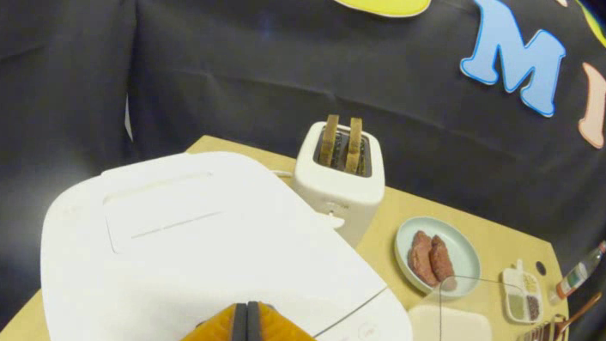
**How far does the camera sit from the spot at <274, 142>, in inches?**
32.7 inches

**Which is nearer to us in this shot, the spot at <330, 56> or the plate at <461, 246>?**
the plate at <461, 246>

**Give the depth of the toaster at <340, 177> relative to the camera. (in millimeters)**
412 millimeters

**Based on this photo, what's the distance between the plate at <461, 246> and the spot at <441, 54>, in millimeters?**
530 millimeters

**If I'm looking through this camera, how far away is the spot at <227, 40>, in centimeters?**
66.9 centimeters

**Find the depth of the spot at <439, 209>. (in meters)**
0.697 meters

